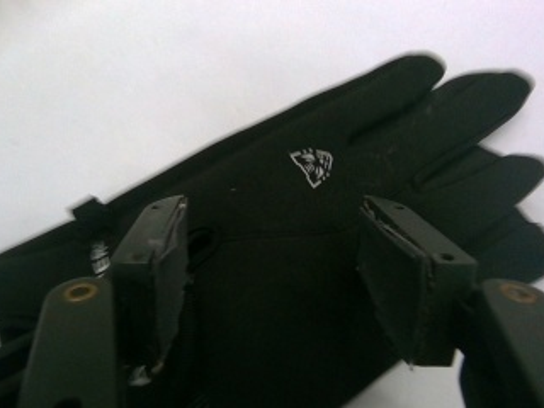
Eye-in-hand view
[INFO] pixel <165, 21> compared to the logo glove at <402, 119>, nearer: the logo glove at <402, 119>
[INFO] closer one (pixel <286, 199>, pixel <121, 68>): pixel <286, 199>
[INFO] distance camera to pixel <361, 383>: 3.7 in
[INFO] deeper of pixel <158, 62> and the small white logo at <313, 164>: pixel <158, 62>
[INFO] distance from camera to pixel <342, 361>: 3.7 in
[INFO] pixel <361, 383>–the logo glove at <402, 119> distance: 3.9 in
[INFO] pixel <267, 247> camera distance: 4.3 in
